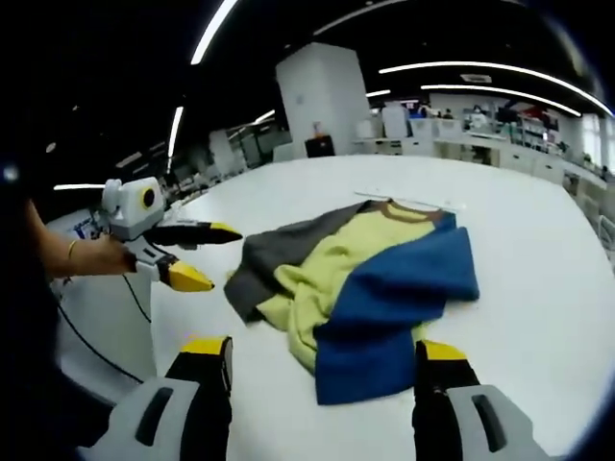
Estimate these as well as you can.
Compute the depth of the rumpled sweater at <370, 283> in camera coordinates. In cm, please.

18.4 centimetres, roughly.

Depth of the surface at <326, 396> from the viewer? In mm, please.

It's roughly 132 millimetres from the lens.

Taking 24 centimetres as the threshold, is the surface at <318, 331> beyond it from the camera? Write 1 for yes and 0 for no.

0

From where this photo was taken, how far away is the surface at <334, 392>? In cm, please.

Estimated at 13.3 centimetres.

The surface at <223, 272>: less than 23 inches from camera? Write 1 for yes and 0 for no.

1

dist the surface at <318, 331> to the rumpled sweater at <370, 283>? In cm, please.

Roughly 6.5 centimetres.

